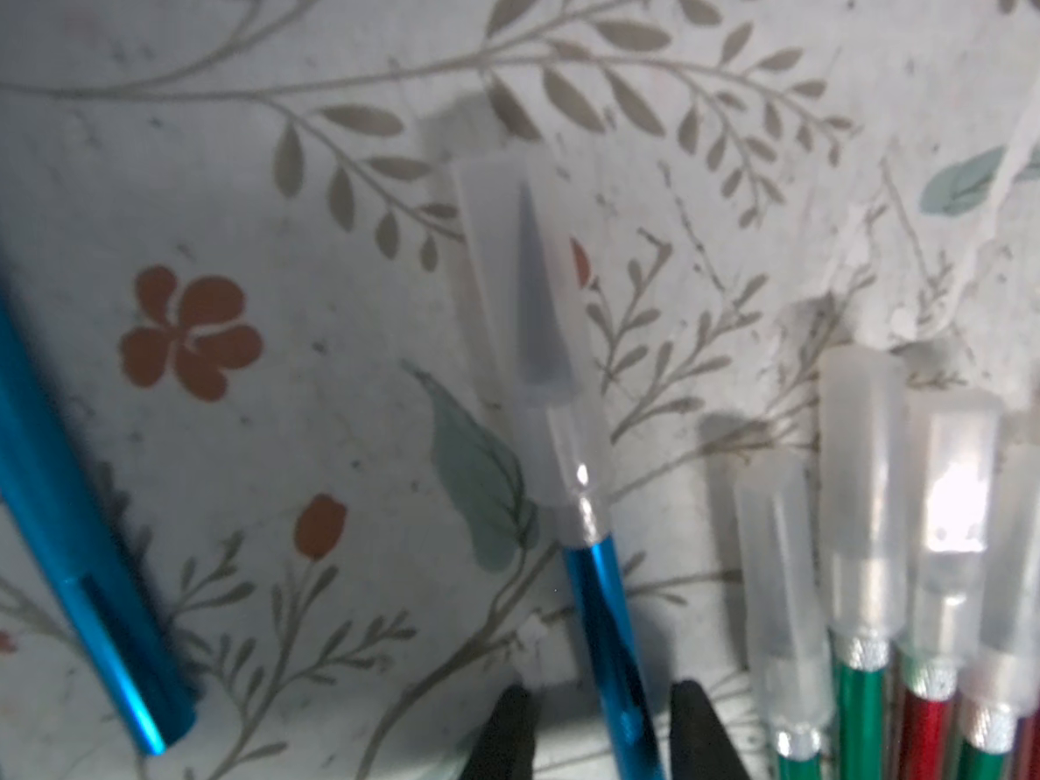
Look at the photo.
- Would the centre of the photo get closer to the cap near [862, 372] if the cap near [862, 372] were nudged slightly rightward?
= no
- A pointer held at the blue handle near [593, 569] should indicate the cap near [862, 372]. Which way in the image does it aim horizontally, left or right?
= right
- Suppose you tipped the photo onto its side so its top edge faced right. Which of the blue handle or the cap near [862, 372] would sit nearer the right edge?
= the cap
